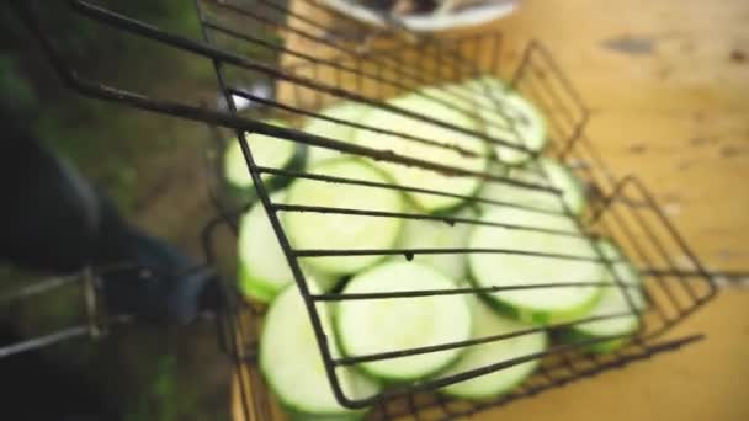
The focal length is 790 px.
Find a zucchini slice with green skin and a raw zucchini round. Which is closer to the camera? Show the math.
Zucchini slice with green skin: at (402, 320), depth ~ 38.8 cm
Raw zucchini round: at (536, 266), depth ~ 42.8 cm
Compare the depths: 38.8 < 42.8
Closer to the camera: zucchini slice with green skin
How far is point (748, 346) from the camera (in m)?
0.475
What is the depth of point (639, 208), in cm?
53.2
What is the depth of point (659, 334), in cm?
46.1
